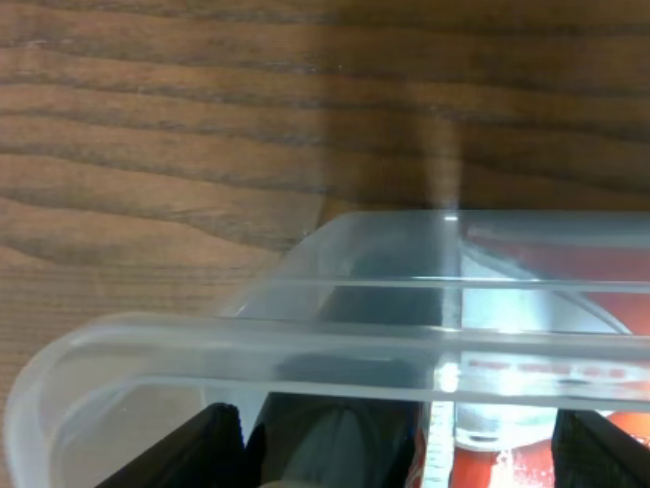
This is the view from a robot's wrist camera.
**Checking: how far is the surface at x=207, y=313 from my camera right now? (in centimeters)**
Somewhere near 17.3 centimeters.

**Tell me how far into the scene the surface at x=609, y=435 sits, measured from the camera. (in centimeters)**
Looks like 7.1 centimeters.

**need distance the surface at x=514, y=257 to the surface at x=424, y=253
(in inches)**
They're about 1.0 inches apart.

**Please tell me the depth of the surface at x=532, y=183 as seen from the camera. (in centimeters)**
The camera is 13.4 centimeters from the surface at x=532, y=183.

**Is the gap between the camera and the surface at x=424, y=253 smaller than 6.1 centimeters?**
no

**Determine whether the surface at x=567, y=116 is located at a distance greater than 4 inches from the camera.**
yes

